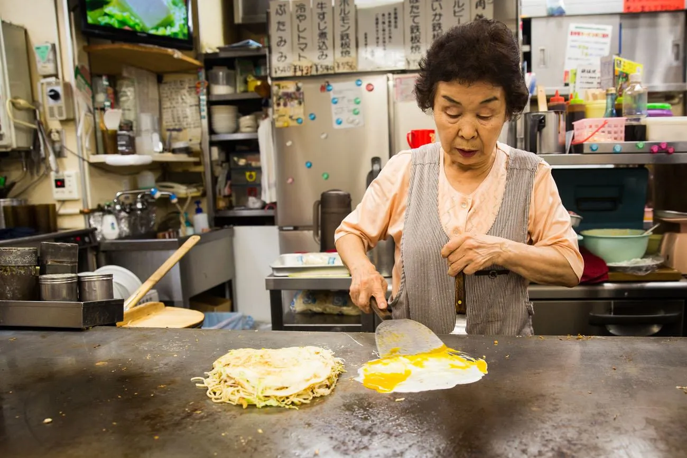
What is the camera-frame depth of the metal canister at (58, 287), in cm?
171.0
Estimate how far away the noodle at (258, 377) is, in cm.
116.7
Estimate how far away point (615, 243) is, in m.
2.477
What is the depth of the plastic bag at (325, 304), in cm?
279.9
